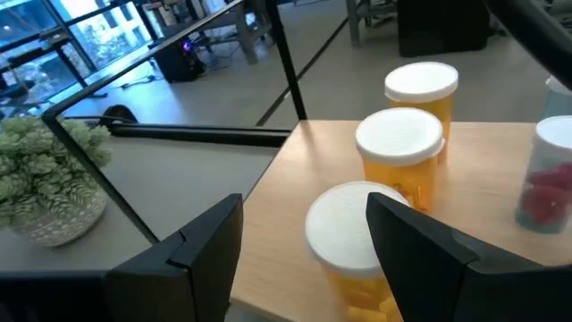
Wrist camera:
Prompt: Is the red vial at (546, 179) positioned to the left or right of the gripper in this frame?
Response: Looks like right.

